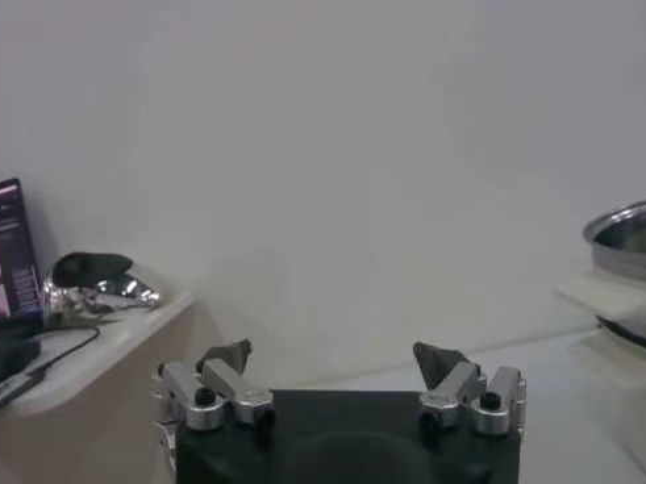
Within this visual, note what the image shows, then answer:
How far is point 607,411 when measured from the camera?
0.494 meters

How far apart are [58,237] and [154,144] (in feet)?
0.801

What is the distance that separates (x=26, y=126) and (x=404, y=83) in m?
0.629

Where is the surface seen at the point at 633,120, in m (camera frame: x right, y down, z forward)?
(0.457, -0.179, 0.636)

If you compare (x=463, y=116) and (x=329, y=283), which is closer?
(x=463, y=116)

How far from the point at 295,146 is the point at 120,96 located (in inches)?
11.76

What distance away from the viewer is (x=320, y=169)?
688 millimetres

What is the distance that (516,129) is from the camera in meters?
0.654

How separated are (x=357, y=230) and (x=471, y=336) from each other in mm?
256

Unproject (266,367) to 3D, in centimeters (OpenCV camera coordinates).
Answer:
(-9.9, 21.8, 75.0)

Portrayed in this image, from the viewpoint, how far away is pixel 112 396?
2.589 ft

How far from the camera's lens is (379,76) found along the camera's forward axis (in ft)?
2.164

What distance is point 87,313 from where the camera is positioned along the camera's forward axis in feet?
2.221

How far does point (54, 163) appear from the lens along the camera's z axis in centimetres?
72.6

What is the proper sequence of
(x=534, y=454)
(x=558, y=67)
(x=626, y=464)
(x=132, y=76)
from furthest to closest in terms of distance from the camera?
(x=132, y=76) > (x=558, y=67) > (x=534, y=454) > (x=626, y=464)

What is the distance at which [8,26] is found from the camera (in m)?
0.696

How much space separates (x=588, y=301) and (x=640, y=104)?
0.475 metres

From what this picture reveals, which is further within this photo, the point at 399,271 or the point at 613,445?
the point at 399,271

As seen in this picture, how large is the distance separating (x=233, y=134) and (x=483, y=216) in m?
0.416

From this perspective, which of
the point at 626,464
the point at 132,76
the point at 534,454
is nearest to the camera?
the point at 626,464

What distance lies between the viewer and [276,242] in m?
0.713

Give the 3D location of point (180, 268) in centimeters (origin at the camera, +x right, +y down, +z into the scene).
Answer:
(-24.2, 4.6, 73.5)

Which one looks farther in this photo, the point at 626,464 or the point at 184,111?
the point at 184,111
